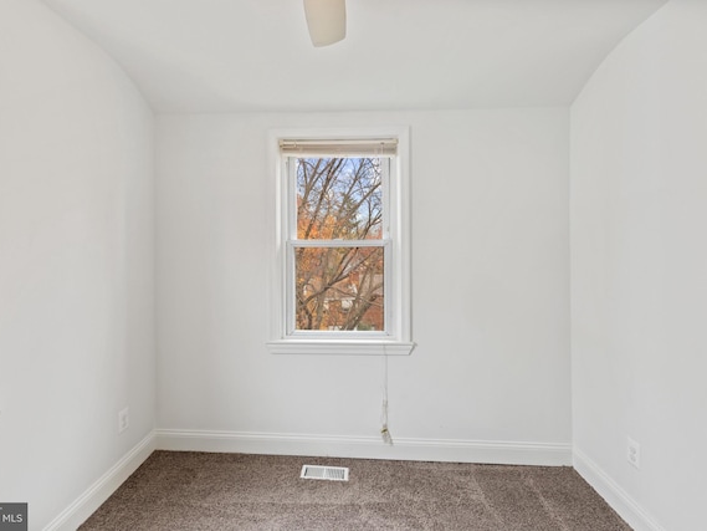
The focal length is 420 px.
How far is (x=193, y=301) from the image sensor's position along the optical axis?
258 centimetres

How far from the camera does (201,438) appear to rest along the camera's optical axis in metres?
2.58

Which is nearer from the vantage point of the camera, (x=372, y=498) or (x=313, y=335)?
(x=372, y=498)

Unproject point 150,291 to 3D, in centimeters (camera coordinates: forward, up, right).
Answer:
(252, -16, -123)

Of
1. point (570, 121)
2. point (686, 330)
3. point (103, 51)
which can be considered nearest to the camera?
point (686, 330)

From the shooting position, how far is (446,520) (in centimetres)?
196

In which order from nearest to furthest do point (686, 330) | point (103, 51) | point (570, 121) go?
point (686, 330) → point (103, 51) → point (570, 121)

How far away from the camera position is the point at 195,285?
2577 millimetres

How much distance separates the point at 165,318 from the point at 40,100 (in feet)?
4.49

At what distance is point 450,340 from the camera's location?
2519 millimetres

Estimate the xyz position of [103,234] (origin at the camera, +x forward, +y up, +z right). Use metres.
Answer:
(2.06, 0.15, -1.24)

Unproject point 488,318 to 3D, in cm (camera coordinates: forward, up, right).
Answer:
(250, -31, 79)

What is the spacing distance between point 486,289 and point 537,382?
0.62m

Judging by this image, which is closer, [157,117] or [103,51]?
[103,51]

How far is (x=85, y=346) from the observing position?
1917 mm

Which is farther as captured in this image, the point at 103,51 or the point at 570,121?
the point at 570,121

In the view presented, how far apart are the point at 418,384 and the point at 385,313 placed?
1.52ft

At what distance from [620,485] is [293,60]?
2.60 meters

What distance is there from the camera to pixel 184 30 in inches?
76.0

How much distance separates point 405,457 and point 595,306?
1358 mm

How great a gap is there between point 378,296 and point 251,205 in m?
0.97

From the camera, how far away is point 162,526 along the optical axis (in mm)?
1865

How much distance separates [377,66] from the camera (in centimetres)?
218
